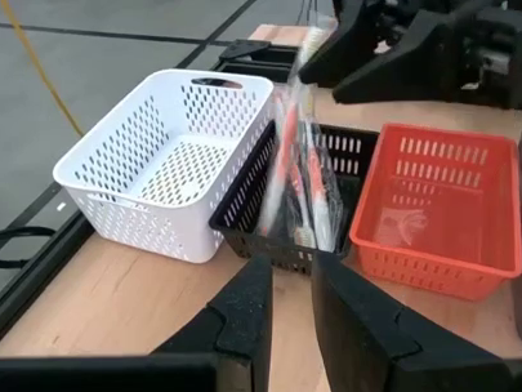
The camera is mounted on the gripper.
If the image were rotated 180 degrees, which side would the orange basket seen at column 436, row 223 be on, left or right?
left
If the orange basket seen at column 436, row 223 were slid straight up to the top edge of the photo, would it still be in the left half?
no
